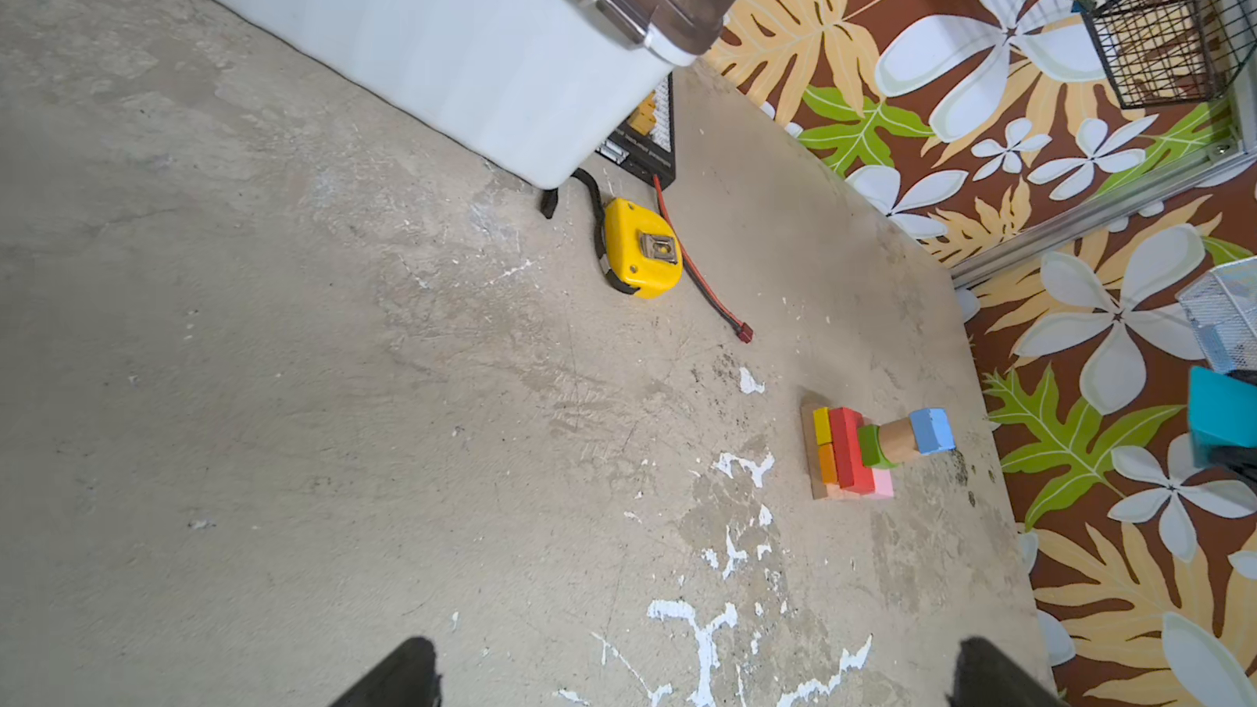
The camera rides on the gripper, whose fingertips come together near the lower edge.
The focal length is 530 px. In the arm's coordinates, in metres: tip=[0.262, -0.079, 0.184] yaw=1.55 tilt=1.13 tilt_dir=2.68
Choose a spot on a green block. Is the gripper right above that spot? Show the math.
Green block: pixel (873, 458)
Where the gripper would land: (395, 677)
Error right in the image ≈ 0.295 m
Error up in the image ≈ 0.135 m
Image right, in the arm's axes = (cos(yaw), sin(yaw)) = (cos(1.55), sin(1.55)) = (0.021, 1.000)
Image up, in the arm's axes = (-sin(yaw), cos(yaw)) = (-1.000, 0.021)
Move = error right × image right + error up × image up = 0.295 × (0.021, 1.000) + 0.135 × (-1.000, 0.021) = (-0.129, 0.298) m
New position = tip + move = (0.262, -0.079) + (-0.129, 0.298) = (0.133, 0.219) m
Length of the move = √((-0.129)² + 0.298²) = 0.325 m
Lined up (within 0.02 m)? 0.325 ≥ 0.02, so no
